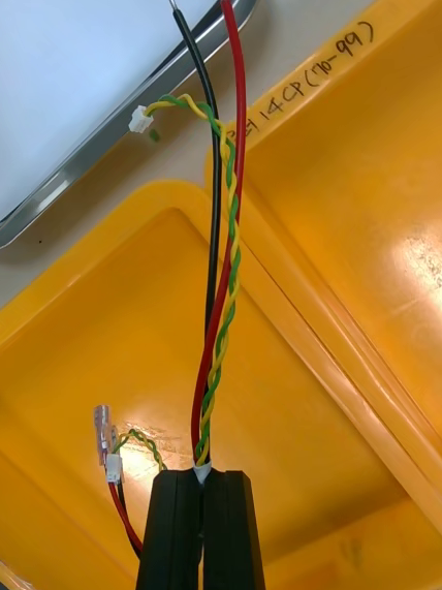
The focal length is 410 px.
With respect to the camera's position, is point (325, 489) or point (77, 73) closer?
point (77, 73)

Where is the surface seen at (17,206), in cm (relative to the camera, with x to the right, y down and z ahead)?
(-13.8, -6.0, 26.8)

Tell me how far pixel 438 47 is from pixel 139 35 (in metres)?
0.174

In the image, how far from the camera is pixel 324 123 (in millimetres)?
251

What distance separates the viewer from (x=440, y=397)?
313 mm

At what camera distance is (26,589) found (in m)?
0.310

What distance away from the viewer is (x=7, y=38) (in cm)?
23.8

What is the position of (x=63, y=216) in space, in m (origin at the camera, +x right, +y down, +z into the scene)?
(-0.109, -0.055, 0.277)

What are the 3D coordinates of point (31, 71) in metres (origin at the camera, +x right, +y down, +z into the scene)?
(-0.118, -0.139, 0.244)

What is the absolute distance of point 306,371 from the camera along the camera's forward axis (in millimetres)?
310

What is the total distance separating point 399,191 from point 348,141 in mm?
46

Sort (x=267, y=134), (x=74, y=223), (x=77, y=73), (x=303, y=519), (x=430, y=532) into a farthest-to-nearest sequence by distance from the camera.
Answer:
1. (x=303, y=519)
2. (x=430, y=532)
3. (x=74, y=223)
4. (x=77, y=73)
5. (x=267, y=134)

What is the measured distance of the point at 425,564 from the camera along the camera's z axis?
0.986 ft

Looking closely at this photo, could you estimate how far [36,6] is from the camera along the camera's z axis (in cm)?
23.2

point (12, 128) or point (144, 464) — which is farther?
point (144, 464)

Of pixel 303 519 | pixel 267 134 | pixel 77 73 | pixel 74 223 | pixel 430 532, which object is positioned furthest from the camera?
pixel 303 519

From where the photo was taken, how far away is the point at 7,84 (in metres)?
0.247

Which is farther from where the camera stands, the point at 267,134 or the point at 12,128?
the point at 12,128

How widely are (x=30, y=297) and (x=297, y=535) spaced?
1.015 ft

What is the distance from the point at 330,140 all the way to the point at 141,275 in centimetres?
15.4

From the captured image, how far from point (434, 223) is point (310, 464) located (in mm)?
209

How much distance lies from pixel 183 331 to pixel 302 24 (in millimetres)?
211

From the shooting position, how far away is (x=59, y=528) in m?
0.357
